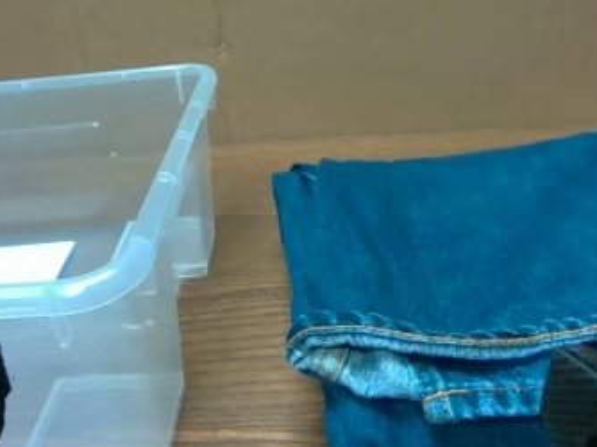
How big is the gap between the gripper tips and the denim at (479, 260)?
=> Close to 27.1 cm.
